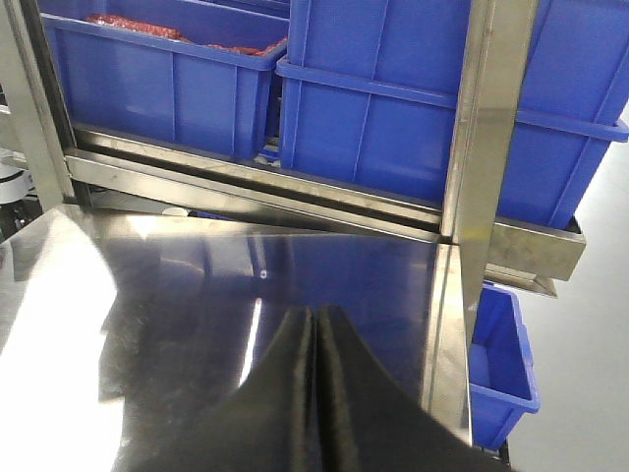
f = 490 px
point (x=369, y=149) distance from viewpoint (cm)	71.9
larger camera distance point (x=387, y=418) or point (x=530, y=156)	point (x=530, y=156)
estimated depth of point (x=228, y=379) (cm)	43.0
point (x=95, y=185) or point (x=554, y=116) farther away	point (x=95, y=185)
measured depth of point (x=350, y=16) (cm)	63.2
